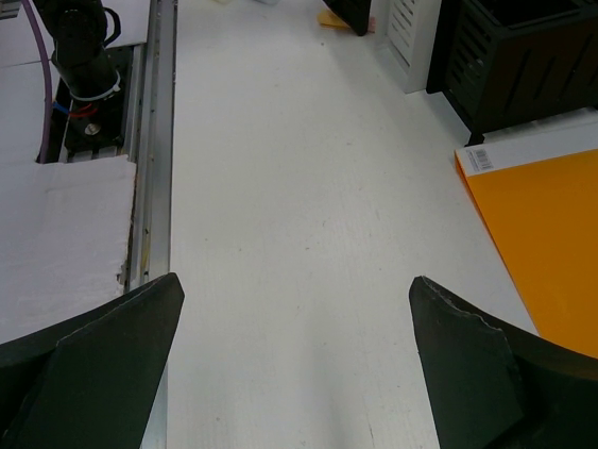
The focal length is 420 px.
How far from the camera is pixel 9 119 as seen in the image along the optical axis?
1.852 ft

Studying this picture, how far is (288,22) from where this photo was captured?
630 millimetres

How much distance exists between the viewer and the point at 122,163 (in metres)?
0.491

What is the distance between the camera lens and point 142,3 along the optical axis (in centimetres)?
69.8

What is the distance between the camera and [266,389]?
0.329 m

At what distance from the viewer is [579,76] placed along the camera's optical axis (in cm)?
40.7

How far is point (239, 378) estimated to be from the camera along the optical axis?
0.337m

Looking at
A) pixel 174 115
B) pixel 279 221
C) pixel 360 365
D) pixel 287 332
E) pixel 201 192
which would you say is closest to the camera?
pixel 360 365

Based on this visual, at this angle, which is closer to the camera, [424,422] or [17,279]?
[424,422]

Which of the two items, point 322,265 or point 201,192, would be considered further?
point 201,192

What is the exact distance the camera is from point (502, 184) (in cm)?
41.2

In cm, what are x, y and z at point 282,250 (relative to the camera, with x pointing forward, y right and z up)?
(40.3, -1.6, -2.5)

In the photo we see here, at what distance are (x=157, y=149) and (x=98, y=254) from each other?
6.00 inches

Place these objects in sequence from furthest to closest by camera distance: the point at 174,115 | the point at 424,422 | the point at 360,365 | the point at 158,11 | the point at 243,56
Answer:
the point at 158,11 > the point at 243,56 > the point at 174,115 > the point at 360,365 > the point at 424,422

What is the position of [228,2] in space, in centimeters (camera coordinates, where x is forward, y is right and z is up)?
(67.8, -11.2, 35.4)

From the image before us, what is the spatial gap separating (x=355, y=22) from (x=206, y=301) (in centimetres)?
42.8

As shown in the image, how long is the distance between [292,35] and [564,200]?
16.73 inches

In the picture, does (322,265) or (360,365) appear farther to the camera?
(322,265)

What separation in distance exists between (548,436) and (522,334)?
0.105ft

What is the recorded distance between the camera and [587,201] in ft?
1.289

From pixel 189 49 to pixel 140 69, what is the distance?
7.5cm

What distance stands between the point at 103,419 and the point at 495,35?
0.400 metres

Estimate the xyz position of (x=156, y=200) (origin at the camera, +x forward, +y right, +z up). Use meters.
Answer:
(0.459, -0.155, 0.026)
